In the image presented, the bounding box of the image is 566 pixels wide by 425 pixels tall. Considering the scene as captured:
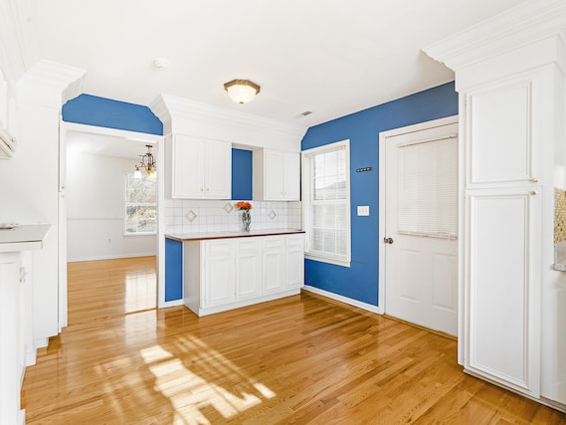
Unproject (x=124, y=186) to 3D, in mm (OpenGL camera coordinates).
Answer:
(-4129, 674, -7890)

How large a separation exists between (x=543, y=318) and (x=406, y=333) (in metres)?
1.34

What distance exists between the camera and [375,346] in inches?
111

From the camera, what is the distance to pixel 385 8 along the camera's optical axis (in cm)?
197

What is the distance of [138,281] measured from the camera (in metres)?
5.34

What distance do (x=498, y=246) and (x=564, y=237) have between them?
1.48 ft

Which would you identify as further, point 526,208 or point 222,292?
point 222,292

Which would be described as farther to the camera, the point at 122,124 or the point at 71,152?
the point at 71,152

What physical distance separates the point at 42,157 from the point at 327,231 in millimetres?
3441

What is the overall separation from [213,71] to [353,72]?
1318 mm

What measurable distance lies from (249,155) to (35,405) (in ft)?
12.1

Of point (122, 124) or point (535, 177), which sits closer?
point (535, 177)

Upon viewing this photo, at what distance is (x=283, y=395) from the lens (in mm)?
2080

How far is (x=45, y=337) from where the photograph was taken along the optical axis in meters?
2.78

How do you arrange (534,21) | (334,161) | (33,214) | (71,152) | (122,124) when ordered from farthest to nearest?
(71,152), (334,161), (122,124), (33,214), (534,21)

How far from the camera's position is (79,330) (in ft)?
10.3

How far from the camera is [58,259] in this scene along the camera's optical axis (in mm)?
2934

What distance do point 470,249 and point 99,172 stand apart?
26.4ft

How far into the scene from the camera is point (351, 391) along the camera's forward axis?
2.14 metres

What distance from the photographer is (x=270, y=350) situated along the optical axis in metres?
2.75

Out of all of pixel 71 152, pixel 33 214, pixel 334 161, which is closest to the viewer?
pixel 33 214

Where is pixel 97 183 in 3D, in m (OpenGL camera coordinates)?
(-4.62, 0.72, -7.54)

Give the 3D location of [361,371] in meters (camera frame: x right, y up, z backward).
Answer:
(0.62, -1.25, -2.39)
